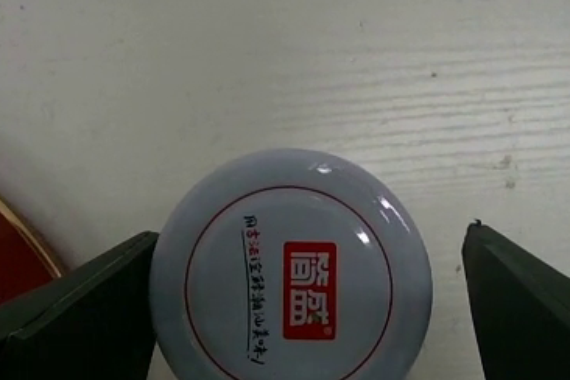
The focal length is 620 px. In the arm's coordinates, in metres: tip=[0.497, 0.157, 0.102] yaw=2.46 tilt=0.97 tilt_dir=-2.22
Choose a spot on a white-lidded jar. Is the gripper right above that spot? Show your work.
White-lidded jar: pixel (289, 287)
Going straight down, the gripper lands at: (313, 243)
Offset right in the picture ≈ -0.003 m
Offset up in the picture ≈ -0.009 m
Picture right, in the arm's axes = (cos(yaw), sin(yaw)) = (cos(2.46), sin(2.46)) = (-0.777, 0.630)
Picture up, in the arm's axes = (-sin(yaw), cos(yaw)) = (-0.630, -0.777)
Move = offset right * picture right + offset up * picture up = -0.003 * (-0.777, 0.630) + (-0.009) * (-0.630, -0.777) = (0.008, 0.005) m
New position = tip + move = (0.497, 0.157) + (0.008, 0.005) = (0.505, 0.162) m
Distance to move = sqrt(0.008^2 + 0.005^2) = 0.009 m
Lined up (within 0.02 m)? 0.009 < 0.02, so yes
